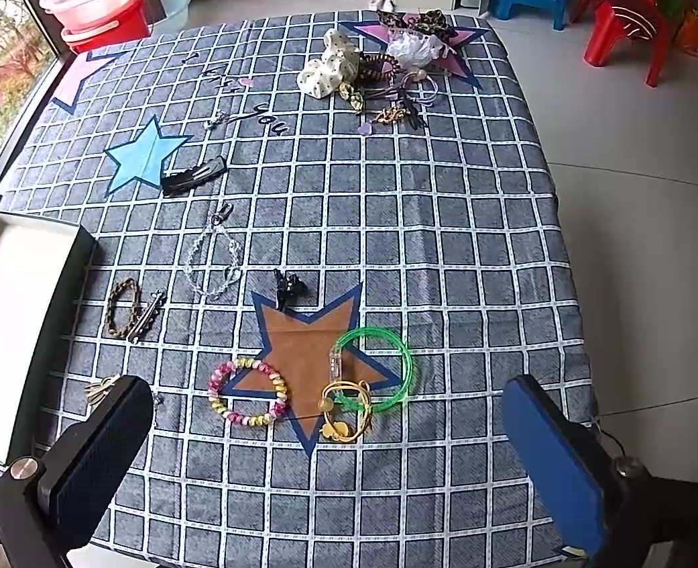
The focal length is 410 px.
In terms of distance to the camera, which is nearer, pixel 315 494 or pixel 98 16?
pixel 315 494

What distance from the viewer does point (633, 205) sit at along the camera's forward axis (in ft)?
3.559

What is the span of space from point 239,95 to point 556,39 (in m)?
1.603

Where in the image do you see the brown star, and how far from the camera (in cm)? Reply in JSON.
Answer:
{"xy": [308, 340], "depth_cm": 38.1}

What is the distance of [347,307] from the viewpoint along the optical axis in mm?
394

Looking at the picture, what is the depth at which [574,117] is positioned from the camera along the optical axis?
1.220m

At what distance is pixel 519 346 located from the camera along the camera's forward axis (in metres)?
0.375

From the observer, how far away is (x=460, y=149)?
46.7cm

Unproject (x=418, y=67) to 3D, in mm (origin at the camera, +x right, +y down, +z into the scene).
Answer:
(97, -289, 496)

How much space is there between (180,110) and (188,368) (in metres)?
0.359

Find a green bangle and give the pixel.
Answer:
[375, 368]

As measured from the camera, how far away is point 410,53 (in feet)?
1.575

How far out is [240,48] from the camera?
55.2 centimetres

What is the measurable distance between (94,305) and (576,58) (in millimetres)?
1847

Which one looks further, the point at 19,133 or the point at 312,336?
the point at 19,133

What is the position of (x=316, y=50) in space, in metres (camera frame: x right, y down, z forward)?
(-0.044, -0.347, 0.543)

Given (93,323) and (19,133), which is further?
(19,133)

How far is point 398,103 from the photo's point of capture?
0.492m

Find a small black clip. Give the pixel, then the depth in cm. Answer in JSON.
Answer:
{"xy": [288, 286], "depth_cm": 38.9}

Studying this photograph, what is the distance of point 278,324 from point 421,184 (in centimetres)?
21.6

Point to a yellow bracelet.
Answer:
(346,411)
